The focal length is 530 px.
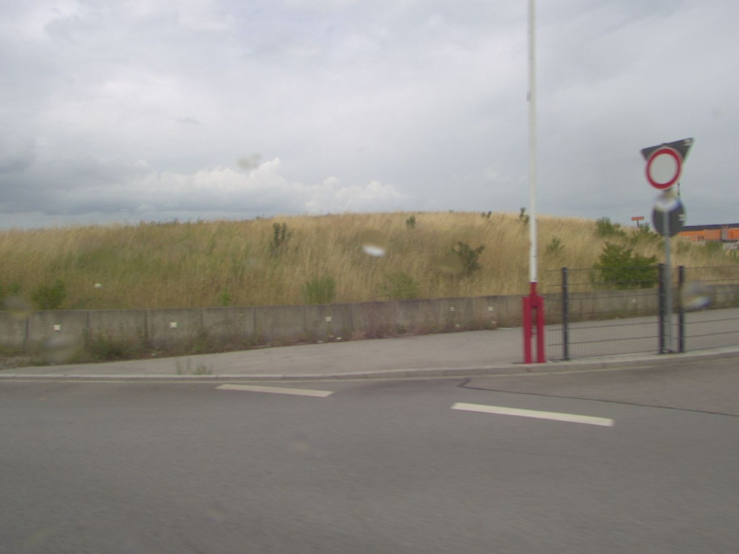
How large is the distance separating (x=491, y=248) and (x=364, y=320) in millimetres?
9829

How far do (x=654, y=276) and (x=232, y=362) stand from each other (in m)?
14.6

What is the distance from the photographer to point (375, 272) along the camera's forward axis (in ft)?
54.5

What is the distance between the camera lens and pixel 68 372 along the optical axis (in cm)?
752

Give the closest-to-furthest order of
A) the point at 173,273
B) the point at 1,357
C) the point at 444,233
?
the point at 1,357
the point at 173,273
the point at 444,233

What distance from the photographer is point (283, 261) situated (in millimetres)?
16102

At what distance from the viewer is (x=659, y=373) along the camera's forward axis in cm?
698

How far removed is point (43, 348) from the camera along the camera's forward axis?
956cm

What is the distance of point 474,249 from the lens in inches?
769

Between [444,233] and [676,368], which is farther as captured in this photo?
[444,233]

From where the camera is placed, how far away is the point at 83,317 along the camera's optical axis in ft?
32.8

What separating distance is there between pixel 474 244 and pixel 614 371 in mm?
12868

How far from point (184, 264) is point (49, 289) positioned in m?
4.05

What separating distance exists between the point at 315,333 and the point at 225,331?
1725 mm

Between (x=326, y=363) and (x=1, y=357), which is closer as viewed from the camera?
(x=326, y=363)

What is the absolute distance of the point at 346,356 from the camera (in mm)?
8597

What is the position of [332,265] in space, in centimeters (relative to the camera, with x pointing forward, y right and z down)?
(1551, -107, -34)

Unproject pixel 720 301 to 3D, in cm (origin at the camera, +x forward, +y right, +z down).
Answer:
(1686, 1122, 75)

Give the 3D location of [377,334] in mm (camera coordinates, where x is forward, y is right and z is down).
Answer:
(10934, 163, 1146)

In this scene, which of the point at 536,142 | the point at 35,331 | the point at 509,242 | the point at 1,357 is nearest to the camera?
the point at 536,142

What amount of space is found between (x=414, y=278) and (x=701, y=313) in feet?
27.4

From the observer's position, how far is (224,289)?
43.8 ft

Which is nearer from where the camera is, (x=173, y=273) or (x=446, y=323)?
(x=446, y=323)
